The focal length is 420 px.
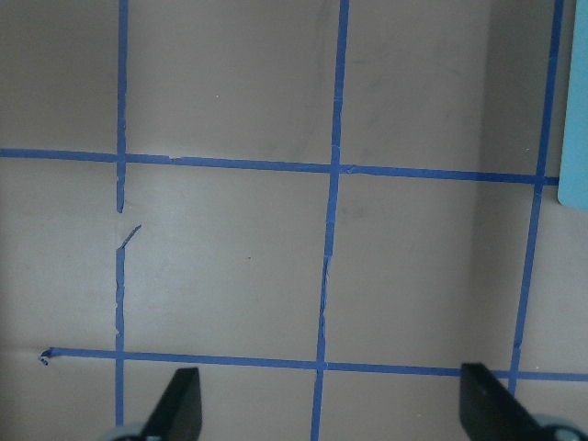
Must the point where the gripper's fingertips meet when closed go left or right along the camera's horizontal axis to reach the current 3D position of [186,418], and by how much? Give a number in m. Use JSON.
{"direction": "left", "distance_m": 0.045}

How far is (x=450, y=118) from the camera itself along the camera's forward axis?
48.4 cm

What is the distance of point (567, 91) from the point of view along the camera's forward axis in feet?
1.57

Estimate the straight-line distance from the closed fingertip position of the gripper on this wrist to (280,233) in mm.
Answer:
345

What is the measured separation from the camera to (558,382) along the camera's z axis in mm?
527

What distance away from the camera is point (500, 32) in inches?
18.56

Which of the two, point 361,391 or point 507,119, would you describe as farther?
point 361,391

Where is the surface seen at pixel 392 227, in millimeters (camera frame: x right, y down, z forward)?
(110, 12, 500)

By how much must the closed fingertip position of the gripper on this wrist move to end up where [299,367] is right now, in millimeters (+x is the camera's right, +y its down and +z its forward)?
(-11, 125, 363)

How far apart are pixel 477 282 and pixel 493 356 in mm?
97

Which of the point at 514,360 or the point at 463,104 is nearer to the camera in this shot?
the point at 463,104

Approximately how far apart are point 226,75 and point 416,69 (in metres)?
0.21

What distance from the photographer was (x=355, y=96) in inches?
18.89

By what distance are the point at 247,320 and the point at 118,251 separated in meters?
0.17

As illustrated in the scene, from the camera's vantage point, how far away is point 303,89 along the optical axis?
47.9 cm

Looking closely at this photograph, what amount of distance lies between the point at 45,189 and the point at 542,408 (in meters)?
0.66

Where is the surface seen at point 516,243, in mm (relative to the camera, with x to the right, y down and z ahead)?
(258, 31, 503)

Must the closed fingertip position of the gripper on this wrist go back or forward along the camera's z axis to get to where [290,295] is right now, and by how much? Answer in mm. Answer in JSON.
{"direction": "forward", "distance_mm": 351}

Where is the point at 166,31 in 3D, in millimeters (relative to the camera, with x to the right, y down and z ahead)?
(-147, -206, 469)

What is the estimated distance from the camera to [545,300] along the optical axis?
513 millimetres

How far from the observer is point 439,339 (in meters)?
0.52

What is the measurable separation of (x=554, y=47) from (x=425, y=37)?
14.6 cm

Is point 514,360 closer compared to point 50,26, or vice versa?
point 50,26

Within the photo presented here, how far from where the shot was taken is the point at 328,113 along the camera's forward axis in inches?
18.99

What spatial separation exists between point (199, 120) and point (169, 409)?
0.41m
